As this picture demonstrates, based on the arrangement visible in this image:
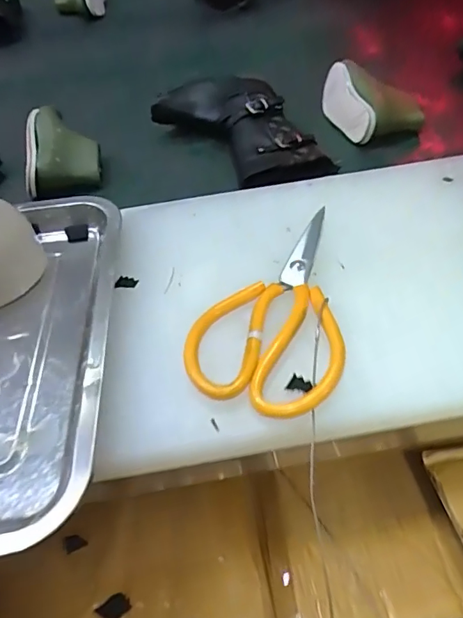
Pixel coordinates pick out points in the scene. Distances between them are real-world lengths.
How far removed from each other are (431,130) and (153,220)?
36.5 centimetres

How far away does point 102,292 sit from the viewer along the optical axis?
36.4 centimetres

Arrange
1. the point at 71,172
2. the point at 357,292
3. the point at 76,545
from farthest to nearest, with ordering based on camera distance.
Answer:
the point at 71,172, the point at 76,545, the point at 357,292

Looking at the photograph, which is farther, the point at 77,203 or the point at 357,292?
the point at 77,203

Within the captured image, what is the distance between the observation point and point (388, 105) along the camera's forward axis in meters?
0.54

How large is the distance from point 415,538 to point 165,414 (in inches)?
9.16

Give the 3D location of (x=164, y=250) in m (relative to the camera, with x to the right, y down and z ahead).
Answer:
(-0.056, -0.049, 0.393)

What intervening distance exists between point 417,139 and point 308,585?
483 mm

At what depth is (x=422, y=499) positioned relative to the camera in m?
0.39

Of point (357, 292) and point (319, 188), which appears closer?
point (357, 292)

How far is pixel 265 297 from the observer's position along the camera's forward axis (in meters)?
0.34

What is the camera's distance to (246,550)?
374 mm

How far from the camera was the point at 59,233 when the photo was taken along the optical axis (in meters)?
0.42

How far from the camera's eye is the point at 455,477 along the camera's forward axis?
37.0 centimetres

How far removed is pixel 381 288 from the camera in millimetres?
356

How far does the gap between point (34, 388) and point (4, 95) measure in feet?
2.46

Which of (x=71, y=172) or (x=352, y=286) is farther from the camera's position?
(x=71, y=172)

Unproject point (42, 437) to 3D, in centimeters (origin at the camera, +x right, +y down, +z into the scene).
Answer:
(-11.7, 8.0, 29.0)

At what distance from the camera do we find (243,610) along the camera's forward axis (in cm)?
34.4

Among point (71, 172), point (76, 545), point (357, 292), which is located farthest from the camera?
point (71, 172)

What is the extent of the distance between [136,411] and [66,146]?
0.37 m

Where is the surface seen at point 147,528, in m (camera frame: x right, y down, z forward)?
(-0.069, 0.182, 0.389)

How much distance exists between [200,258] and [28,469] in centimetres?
19.6
